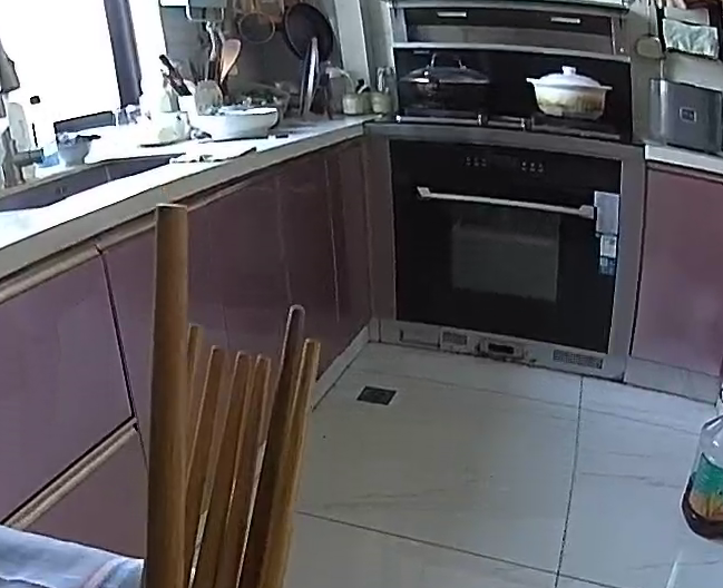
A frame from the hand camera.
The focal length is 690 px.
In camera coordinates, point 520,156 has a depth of 7.0 ft.
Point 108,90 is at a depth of 7.1 ft.
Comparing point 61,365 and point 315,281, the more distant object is point 315,281.
